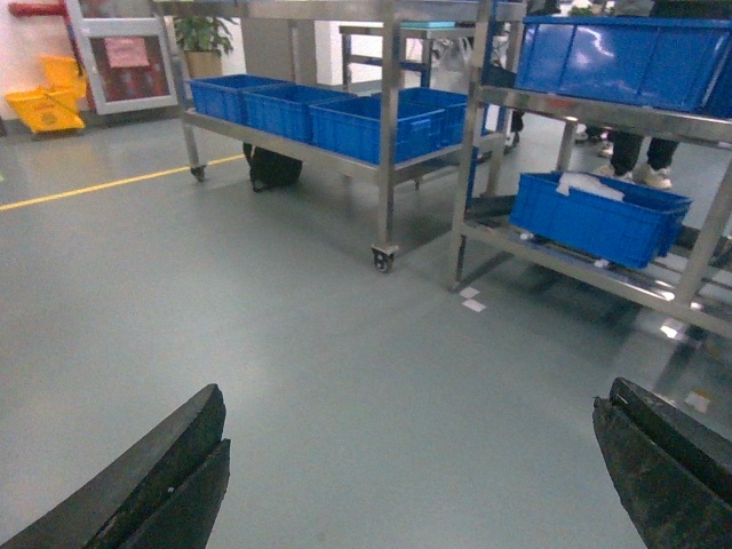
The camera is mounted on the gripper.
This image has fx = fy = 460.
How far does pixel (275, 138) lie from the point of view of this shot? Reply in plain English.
It's about 1.97 metres away.

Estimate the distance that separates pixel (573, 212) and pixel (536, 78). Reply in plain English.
0.39 metres

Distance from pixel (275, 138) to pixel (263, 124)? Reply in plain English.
It's about 0.13 metres.

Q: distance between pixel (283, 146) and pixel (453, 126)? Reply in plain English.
It comes to 0.71 metres.

